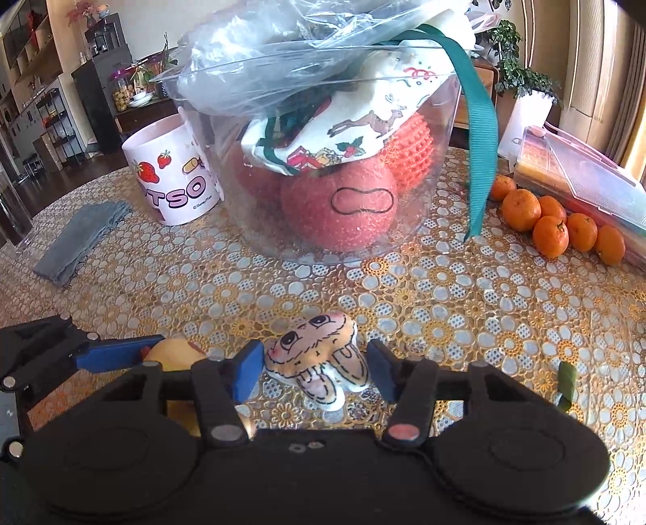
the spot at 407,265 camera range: 20.5 centimeters
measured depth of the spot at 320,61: 13.9 centimeters
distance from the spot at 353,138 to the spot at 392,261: 9.1 centimeters
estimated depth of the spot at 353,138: 15.8 centimeters
